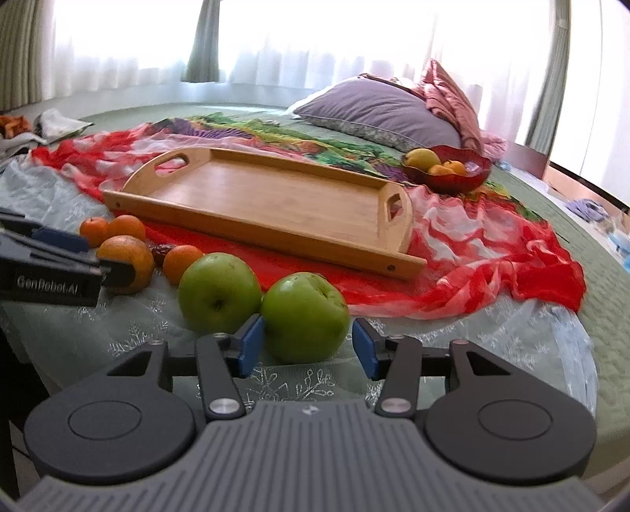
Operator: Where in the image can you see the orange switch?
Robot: I can't tell, because I don't see any orange switch.
